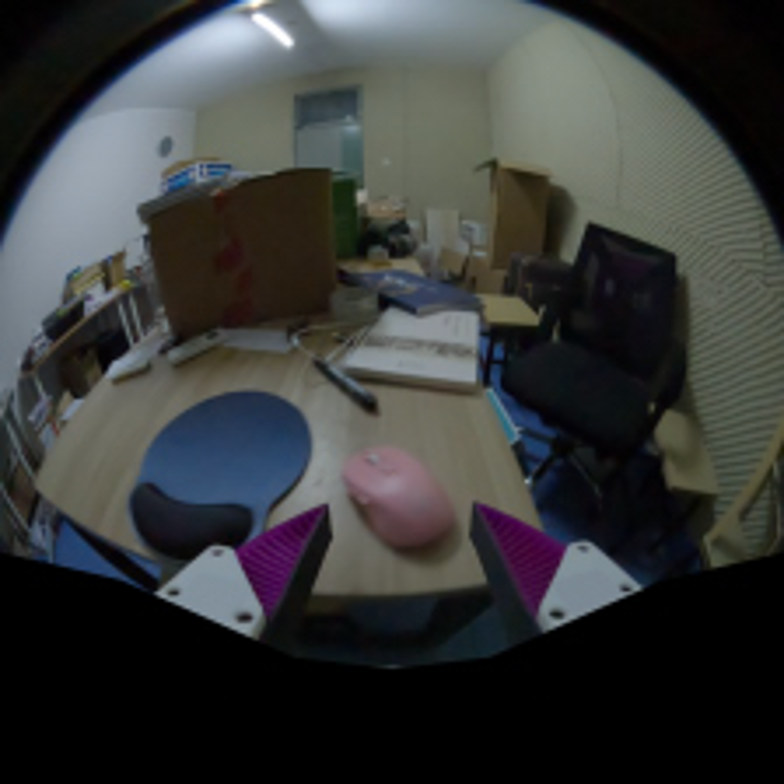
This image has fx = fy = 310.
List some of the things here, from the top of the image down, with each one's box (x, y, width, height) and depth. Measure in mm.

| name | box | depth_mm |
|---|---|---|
| cardboard box | [476, 158, 74, 112] | 1581 |
| cardboard box | [150, 168, 186, 172] | 514 |
| green box | [332, 175, 28, 84] | 888 |
| black office chair | [500, 224, 186, 280] | 930 |
| cardboard box | [462, 252, 46, 42] | 2231 |
| black office chair | [504, 252, 77, 112] | 1530 |
| dark blue folder | [340, 270, 143, 45] | 612 |
| white book | [343, 308, 137, 84] | 437 |
| black pen | [315, 357, 63, 56] | 368 |
| blue mouse pad | [130, 392, 182, 168] | 270 |
| pink computer mouse | [343, 444, 112, 106] | 215 |

